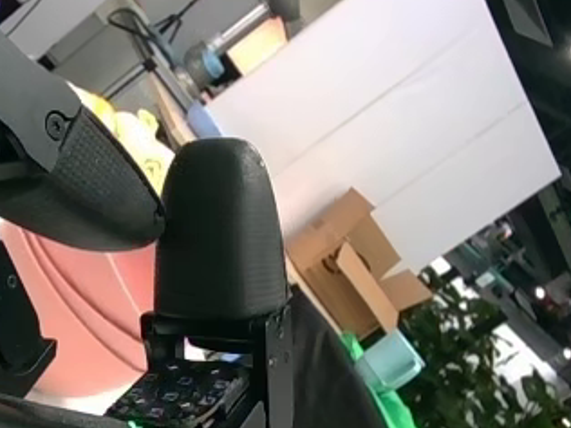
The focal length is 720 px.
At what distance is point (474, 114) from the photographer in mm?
2503

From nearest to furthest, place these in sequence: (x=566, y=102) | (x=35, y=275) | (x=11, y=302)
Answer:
(x=11, y=302), (x=35, y=275), (x=566, y=102)

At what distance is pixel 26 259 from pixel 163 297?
0.196 m

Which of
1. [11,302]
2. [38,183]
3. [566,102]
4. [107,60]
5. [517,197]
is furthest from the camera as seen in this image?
[566,102]

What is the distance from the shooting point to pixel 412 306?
7.876 ft

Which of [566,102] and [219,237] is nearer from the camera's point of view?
[219,237]

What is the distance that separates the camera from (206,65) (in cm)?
242.5

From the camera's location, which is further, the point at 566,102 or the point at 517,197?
the point at 566,102

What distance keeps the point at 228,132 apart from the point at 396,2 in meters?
0.636

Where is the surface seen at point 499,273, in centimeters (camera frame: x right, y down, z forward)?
(138.1, 39.9, 483.7)

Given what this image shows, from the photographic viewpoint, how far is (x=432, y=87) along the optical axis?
2.421 metres

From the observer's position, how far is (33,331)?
0.423ft

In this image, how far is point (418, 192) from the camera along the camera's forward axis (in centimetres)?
254.3

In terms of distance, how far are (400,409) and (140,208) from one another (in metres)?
1.079

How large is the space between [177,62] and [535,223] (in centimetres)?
313.3

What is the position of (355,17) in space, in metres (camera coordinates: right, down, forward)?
(0.201, -0.588, 2.269)

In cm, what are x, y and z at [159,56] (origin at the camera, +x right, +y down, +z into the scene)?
(-39.1, -48.2, 223.2)

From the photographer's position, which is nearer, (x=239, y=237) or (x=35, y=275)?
(x=239, y=237)

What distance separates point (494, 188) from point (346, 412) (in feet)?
5.783

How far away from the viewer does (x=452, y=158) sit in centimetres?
253.8

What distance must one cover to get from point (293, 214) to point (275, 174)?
0.156m

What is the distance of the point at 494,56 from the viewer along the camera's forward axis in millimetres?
2445

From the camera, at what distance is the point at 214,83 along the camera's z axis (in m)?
2.465
